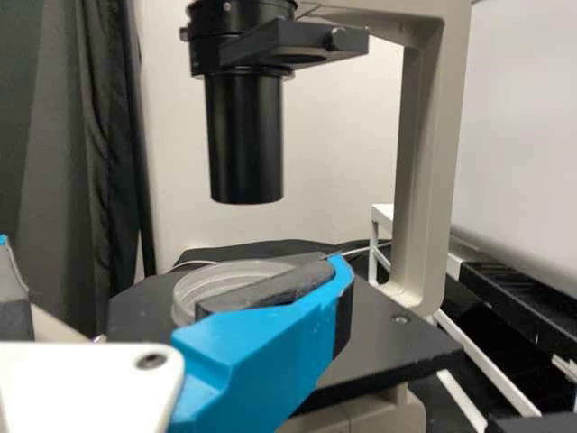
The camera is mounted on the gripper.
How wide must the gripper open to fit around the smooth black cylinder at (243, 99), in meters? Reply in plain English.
The smooth black cylinder at (243, 99) is approximately 0.039 m in width.

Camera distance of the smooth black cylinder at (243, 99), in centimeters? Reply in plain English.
Along the camera's viewing axis, the smooth black cylinder at (243, 99) is 20.0 cm out.

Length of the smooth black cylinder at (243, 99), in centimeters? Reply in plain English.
The maximum extent of the smooth black cylinder at (243, 99) is roughly 6.6 cm.

